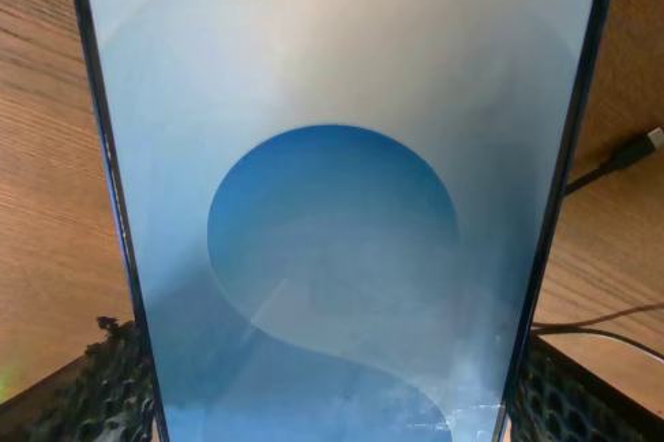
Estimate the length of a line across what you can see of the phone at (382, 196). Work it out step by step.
Actual size ≈ 7.4 cm
Edge pixels: (112, 196), (559, 196)
Size in the image = 559 − 112 = 447 px
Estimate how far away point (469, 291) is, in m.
0.078
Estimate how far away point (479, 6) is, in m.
0.060
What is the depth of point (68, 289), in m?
0.243
